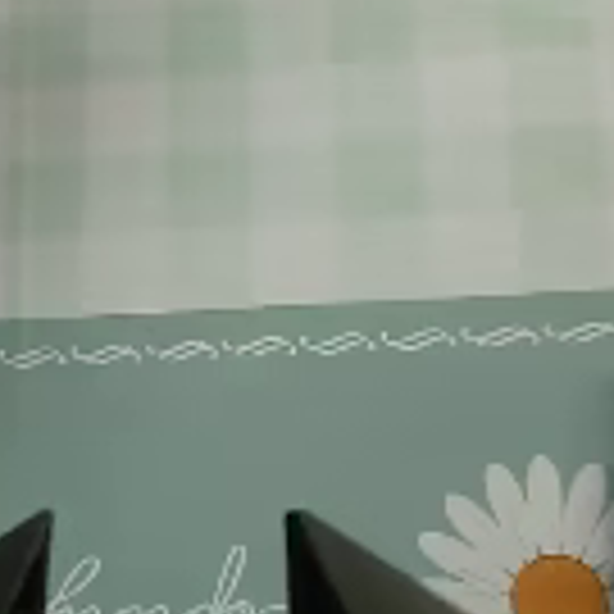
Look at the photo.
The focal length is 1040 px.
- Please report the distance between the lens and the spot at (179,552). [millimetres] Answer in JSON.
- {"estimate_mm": 455}
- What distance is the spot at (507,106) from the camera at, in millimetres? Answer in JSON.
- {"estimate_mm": 508}
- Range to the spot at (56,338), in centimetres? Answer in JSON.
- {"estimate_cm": 48.2}
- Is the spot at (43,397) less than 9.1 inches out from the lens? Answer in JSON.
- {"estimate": false}
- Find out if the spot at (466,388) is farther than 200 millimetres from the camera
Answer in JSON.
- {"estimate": true}
